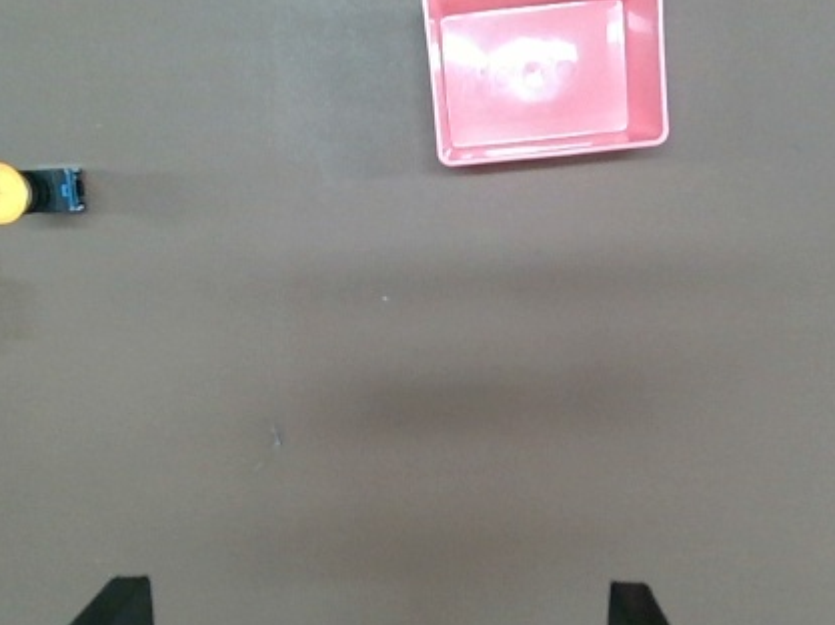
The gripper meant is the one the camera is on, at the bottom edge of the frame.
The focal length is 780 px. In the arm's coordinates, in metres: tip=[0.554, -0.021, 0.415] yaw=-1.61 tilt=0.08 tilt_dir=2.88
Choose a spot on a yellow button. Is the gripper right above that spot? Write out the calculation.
Yellow button: at (1, 191)
Where the gripper would land: (429, 288)
Error right in the image ≈ -0.267 m
Error up in the image ≈ 0.078 m
Image right, in the arm's axes = (cos(yaw), sin(yaw)) = (cos(-1.61), sin(-1.61)) = (-0.039, -0.999)
Image up, in the arm's axes = (-sin(yaw), cos(yaw)) = (0.999, -0.039)
Move = error right × image right + error up × image up = -0.267 × (-0.039, -0.999) + 0.078 × (0.999, -0.039) = (0.088, 0.264) m
Target = tip + move = (0.554, -0.021) + (0.088, 0.264) = (0.642, 0.243) m
Distance to move = √(0.088² + 0.264²) = 0.278 m
Lined up (within 0.02 m)? 0.278 ≥ 0.02, so no
